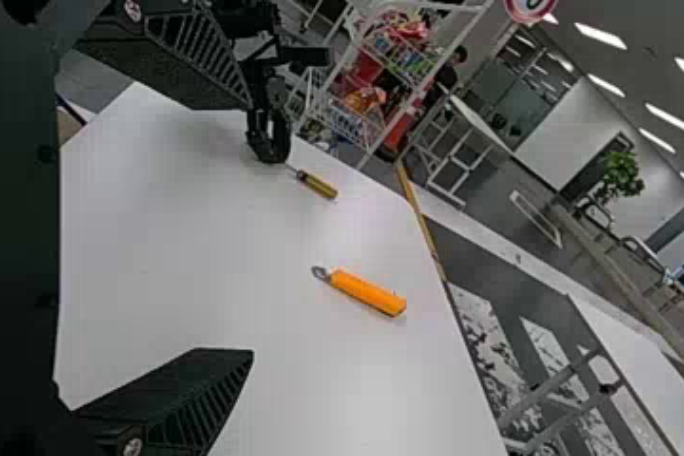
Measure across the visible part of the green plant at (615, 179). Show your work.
Actual span ~ 74.0 cm
Edge pixels: (608, 155), (621, 196)
Apparent span = sqrt((621 - 608)**2 + (196 - 155)**2) = 43 px
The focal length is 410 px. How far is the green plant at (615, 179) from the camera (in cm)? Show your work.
Distance from the camera = focal length * actual span / apparent span = 410 * 74.0 / 43 = 705.6 cm
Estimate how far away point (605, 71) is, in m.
6.85
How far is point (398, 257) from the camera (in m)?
0.76
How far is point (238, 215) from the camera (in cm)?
55.5
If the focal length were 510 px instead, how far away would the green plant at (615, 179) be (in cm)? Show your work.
Distance from the camera = focal length * actual span / apparent span = 510 * 74.0 / 43 = 877.7 cm
